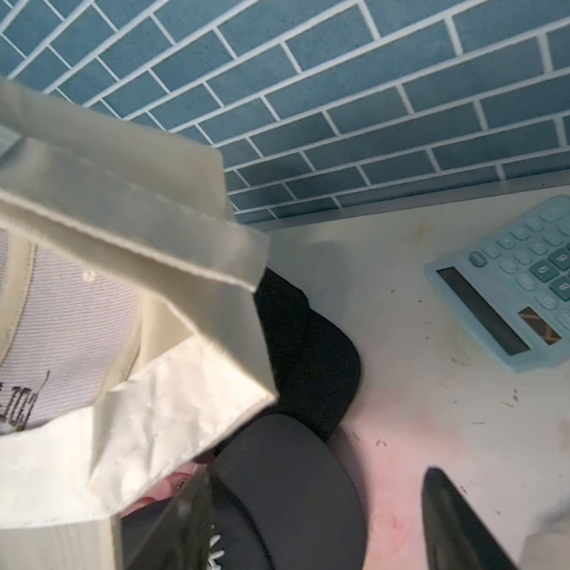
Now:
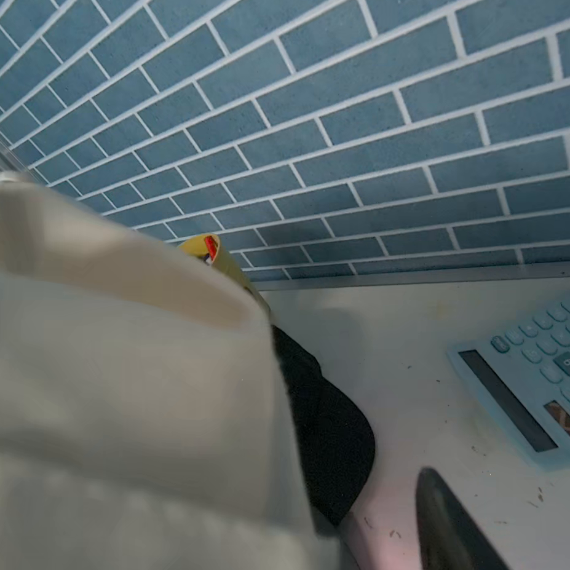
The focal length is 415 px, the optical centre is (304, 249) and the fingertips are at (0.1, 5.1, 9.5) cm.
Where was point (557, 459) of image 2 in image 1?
[530, 361]
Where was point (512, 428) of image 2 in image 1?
[488, 337]
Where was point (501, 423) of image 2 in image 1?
[478, 334]
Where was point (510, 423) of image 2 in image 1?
[486, 333]
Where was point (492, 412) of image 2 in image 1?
[470, 325]
